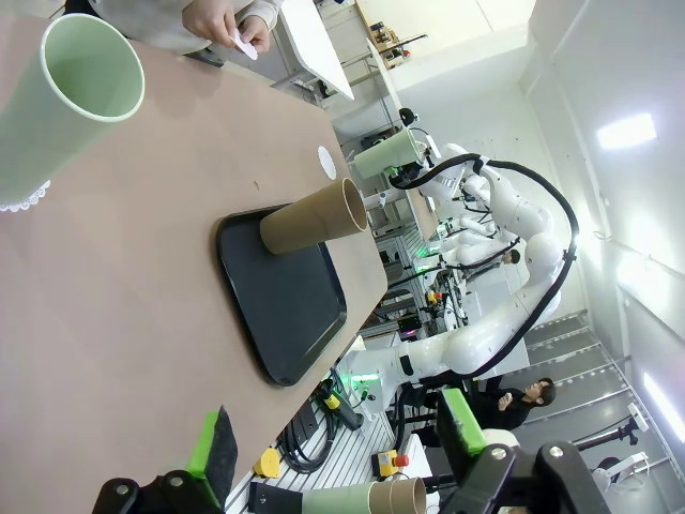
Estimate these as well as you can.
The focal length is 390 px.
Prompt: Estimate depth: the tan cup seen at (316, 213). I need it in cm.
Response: 55.8

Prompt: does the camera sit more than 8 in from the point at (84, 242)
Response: Yes.

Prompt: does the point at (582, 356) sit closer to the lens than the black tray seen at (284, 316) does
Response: No.

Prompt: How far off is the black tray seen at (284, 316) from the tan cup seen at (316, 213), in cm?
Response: 17.4

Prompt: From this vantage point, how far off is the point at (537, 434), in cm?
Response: 295.5

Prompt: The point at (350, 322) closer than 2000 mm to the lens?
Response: Yes.

